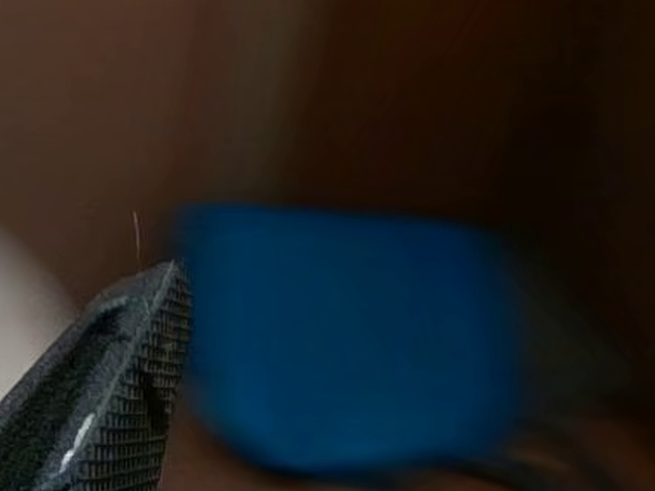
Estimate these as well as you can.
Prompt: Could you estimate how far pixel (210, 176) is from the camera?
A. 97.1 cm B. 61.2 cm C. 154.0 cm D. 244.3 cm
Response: A

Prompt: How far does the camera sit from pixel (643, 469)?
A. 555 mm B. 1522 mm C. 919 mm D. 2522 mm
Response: C

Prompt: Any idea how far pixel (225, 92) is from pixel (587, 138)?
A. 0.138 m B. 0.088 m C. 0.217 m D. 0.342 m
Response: D

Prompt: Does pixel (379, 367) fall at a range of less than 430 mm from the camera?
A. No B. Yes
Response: A

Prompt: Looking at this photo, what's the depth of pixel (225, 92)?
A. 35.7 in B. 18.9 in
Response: A

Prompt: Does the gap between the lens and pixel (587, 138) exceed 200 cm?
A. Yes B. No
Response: B

